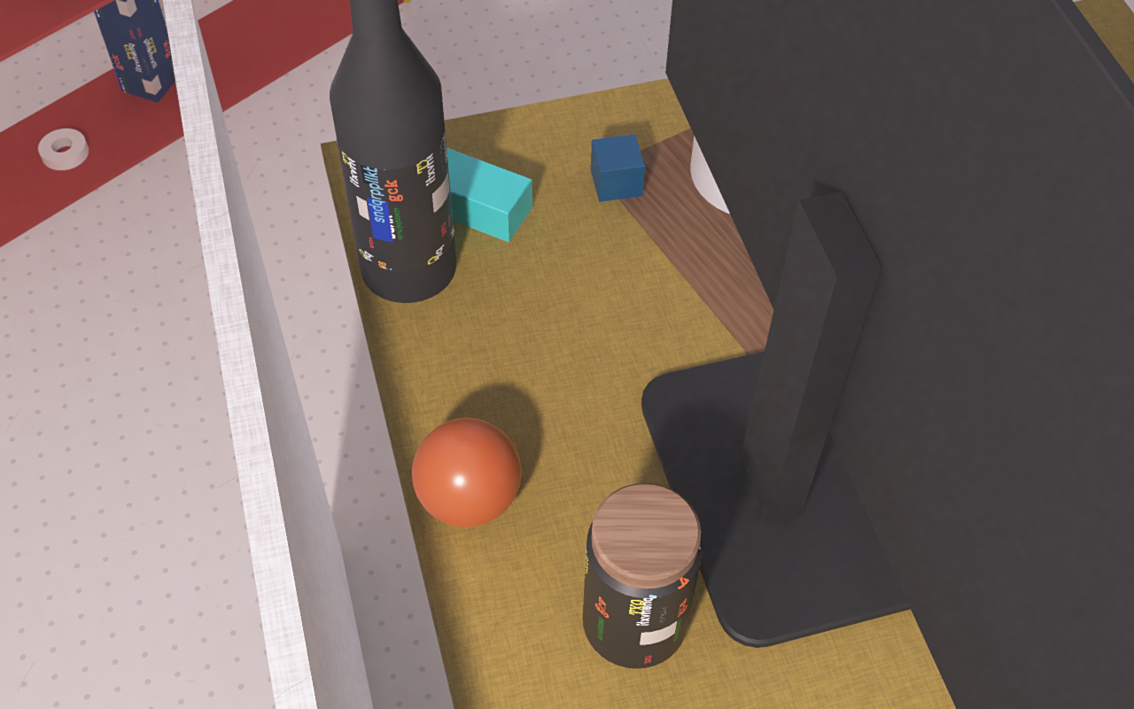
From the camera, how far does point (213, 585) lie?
1697 millimetres

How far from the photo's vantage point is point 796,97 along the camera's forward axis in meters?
0.775

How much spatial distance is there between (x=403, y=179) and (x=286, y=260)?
3.665 feet

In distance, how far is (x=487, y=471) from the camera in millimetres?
879

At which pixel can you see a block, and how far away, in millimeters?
(487, 196), 1058 millimeters

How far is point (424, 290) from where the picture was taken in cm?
103.3

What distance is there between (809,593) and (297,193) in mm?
1383

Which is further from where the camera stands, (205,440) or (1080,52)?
(205,440)

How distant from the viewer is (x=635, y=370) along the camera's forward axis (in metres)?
1.007

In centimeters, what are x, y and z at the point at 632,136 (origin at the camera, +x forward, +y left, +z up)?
(109.6, -5.3, 17.8)

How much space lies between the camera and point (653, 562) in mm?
770

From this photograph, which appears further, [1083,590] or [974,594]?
[974,594]

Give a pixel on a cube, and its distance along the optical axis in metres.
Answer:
(617,167), 1.075 metres

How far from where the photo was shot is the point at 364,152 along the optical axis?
2.982ft

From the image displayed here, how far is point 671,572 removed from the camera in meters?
0.767

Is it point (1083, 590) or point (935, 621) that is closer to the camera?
point (1083, 590)

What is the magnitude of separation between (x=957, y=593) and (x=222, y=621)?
1.172m

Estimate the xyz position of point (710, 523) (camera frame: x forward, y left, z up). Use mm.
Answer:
(921, -99, -116)

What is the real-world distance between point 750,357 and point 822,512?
0.136m
